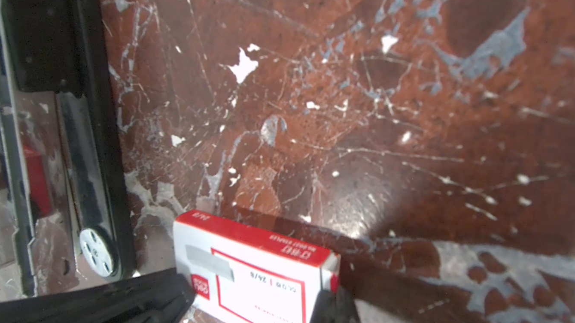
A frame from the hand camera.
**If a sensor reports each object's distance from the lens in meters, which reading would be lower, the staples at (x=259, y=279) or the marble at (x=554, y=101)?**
the marble

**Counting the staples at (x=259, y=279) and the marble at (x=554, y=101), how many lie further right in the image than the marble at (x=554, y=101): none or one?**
none

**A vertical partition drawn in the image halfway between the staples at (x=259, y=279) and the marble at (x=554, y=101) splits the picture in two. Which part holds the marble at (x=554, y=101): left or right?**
right

